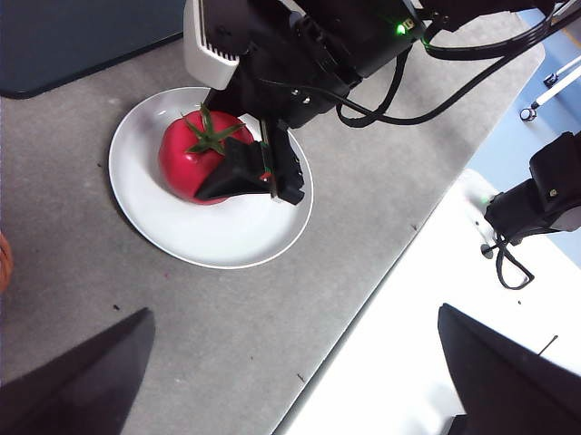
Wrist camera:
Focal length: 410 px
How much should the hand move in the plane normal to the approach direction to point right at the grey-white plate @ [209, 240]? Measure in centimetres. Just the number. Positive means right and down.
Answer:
[-7.8, 7.4]
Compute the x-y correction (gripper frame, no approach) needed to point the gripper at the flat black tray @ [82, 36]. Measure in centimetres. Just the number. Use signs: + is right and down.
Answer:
[-20.3, -9.5]
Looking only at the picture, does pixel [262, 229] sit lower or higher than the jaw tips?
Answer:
higher
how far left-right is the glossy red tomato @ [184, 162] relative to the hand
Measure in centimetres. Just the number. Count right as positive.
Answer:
-9.1
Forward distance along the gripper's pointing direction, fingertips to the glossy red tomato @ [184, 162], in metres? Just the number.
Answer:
0.218
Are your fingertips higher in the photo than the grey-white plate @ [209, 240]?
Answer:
no
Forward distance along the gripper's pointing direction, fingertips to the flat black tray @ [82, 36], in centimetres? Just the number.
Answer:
32.0
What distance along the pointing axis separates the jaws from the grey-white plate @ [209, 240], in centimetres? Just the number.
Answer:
22.7
